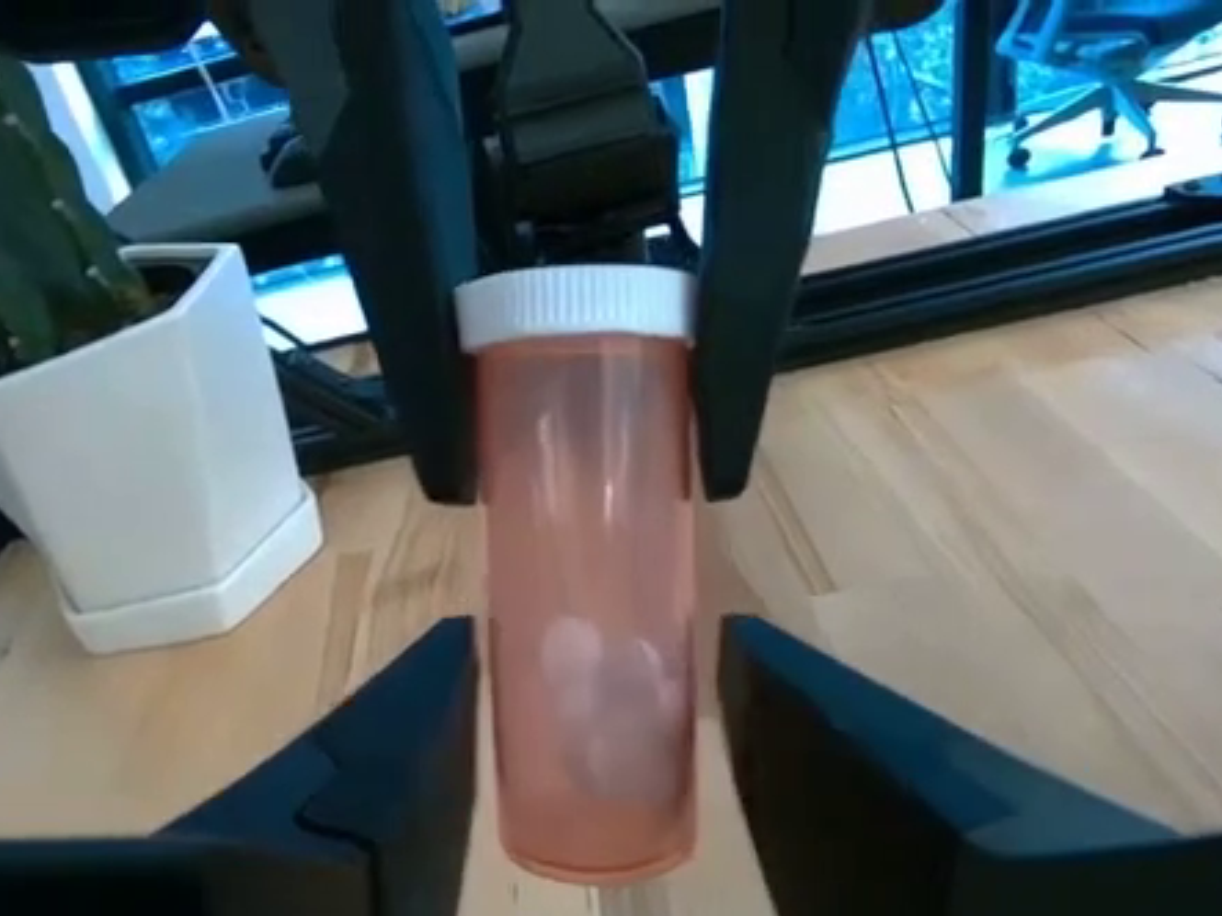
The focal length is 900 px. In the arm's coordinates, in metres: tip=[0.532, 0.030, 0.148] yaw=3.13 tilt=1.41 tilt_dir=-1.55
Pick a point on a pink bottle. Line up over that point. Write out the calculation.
Pink bottle: at (580, 591)
Going straight down, the gripper lands at: (615, 648)
Error right in the picture ≈ -0.002 m
Error up in the picture ≈ -0.009 m, after correcting for the viewing angle (in raw pixels, the point is above the landing spot)
Picture right, in the arm's axes = (cos(yaw), sin(yaw)) = (cos(3.13), sin(3.13)) = (-1.000, 0.012)
Picture up, in the arm's axes = (-sin(yaw), cos(yaw)) = (-0.012, -1.000)
Move = error right × picture right + error up × picture up = -0.002 × (-1.000, 0.012) + (-0.009) × (-0.012, -1.000) = (0.002, 0.009) m
New position = tip + move = (0.532, 0.030) + (0.002, 0.009) = (0.534, 0.039) m
Distance to move = √(0.002² + 0.009²) = 0.009 m
Lined up before the move (within 0.02 m)? 0.009 < 0.02, so yes
